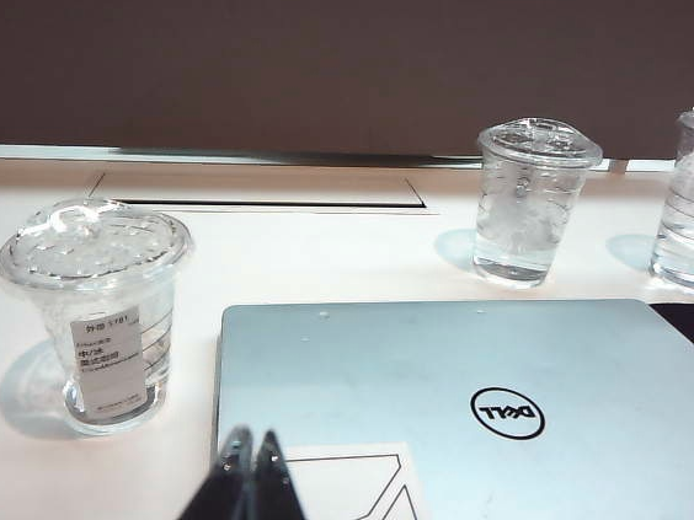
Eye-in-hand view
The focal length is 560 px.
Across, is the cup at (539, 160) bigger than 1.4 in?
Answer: yep
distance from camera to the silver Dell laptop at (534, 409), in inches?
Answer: 12.8 in
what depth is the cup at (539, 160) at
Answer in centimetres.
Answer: 43.3 cm
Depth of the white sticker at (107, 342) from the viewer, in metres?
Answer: 0.283 m
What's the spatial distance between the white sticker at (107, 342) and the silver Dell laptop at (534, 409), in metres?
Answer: 0.240 m
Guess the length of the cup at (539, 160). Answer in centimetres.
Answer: 14.8 cm
